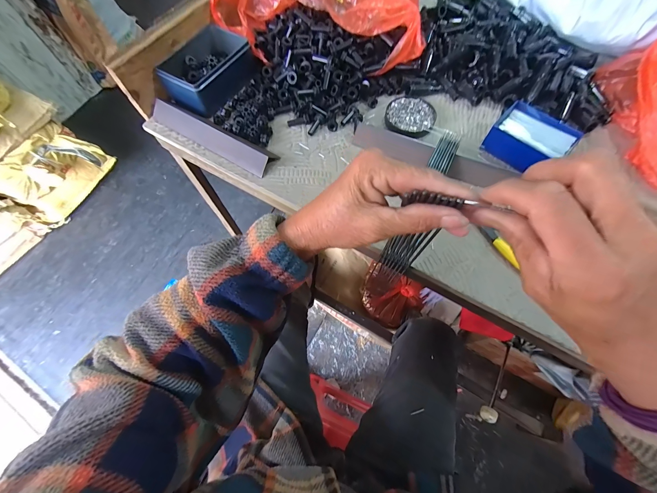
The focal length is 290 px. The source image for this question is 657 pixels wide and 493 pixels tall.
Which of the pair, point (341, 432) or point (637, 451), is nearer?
point (637, 451)

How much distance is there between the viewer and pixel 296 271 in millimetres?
223

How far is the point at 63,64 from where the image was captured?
167.1cm

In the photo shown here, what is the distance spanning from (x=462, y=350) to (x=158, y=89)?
120.5 centimetres

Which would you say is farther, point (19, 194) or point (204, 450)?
point (19, 194)

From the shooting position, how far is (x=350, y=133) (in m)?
0.50

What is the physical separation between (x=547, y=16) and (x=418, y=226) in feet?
2.38

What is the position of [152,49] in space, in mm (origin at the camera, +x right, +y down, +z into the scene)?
(-287, -321, 467)

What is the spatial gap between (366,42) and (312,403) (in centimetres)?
67.2

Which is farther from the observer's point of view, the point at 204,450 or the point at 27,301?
the point at 27,301

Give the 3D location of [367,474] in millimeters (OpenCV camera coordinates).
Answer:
(54, 316, 399)

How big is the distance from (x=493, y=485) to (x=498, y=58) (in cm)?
116.8

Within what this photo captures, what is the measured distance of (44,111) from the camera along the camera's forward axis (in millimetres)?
1244

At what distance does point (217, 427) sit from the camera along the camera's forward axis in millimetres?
303

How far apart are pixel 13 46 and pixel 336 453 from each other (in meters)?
2.41

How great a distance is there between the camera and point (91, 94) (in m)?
1.90

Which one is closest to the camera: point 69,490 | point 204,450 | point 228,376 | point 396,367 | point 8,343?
point 69,490

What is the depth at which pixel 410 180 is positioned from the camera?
17.8cm

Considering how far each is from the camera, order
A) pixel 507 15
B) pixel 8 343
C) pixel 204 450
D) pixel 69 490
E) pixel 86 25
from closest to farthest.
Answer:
pixel 69 490
pixel 204 450
pixel 507 15
pixel 8 343
pixel 86 25

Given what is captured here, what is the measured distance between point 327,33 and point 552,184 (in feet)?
1.68

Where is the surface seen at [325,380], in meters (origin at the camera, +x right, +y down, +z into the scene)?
(-0.013, 0.490, 1.053)

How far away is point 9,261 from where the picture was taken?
4.459ft

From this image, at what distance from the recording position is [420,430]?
17.93 inches
